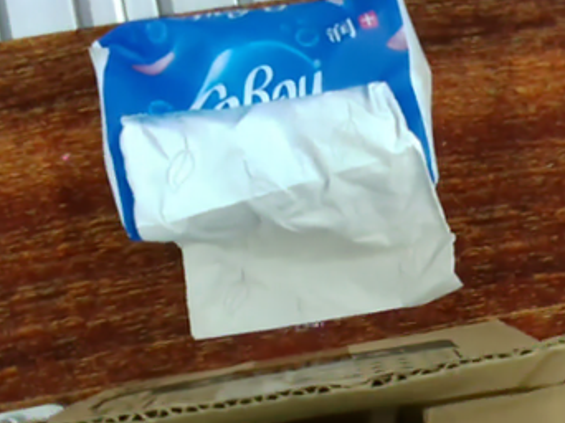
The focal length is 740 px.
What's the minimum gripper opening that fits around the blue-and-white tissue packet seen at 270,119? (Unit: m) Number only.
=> 0.143
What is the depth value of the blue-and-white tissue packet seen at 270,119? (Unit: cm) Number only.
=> 32.5
